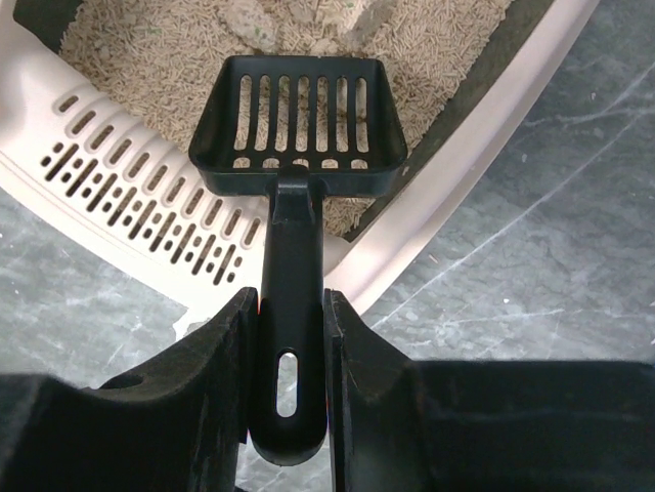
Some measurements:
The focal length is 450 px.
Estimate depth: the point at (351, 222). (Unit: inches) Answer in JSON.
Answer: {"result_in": 12.2}
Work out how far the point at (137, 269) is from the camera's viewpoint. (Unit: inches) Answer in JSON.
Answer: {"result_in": 9.9}
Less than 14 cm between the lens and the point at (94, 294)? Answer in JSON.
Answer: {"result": false}
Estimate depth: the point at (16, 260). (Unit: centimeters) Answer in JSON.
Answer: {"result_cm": 32.0}
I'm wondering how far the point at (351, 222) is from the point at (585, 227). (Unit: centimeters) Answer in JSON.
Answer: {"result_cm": 17.8}
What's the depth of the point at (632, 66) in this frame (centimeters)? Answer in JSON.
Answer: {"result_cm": 31.0}
